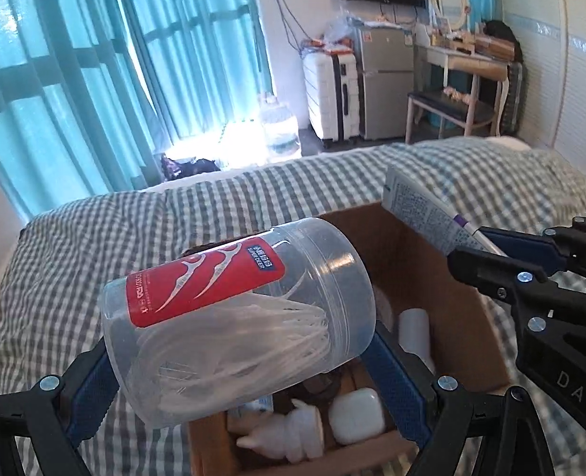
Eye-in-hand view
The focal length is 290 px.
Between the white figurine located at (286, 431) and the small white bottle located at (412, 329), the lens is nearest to the white figurine.
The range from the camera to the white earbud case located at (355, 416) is 218 millimeters.
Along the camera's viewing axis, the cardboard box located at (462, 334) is 205 millimeters out.
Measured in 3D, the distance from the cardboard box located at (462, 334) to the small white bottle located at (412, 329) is 54 millimeters.
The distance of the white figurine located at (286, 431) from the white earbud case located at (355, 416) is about 65 millimeters.
